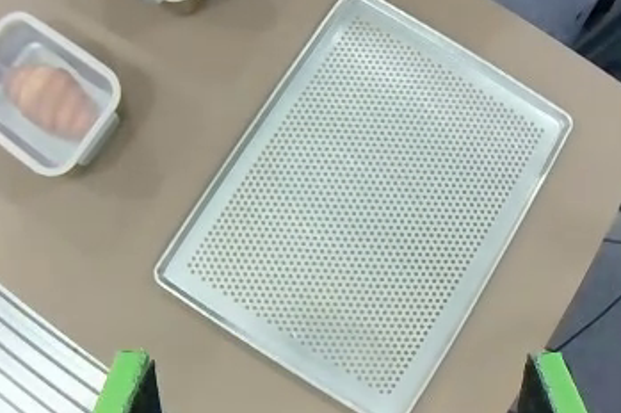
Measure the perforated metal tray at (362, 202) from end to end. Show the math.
Physical span ≈ 40.9 cm
Opposite edges: (271, 357), (467, 50)
Span in pixels = sqrt((467 - 271)^2 + (357 - 50)^2) = 364 px
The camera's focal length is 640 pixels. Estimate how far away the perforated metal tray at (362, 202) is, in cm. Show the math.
Distance from the camera = focal length * physical span / span in pixels = 640 * 40.9 / 364 = 71.9 cm
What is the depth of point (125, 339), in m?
0.656
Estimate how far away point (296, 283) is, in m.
0.674
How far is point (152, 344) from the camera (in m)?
0.657
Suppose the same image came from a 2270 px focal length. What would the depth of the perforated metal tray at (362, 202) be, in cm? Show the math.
Distance from the camera = focal length * physical span / span in pixels = 2270 * 40.9 / 364 = 255.1 cm
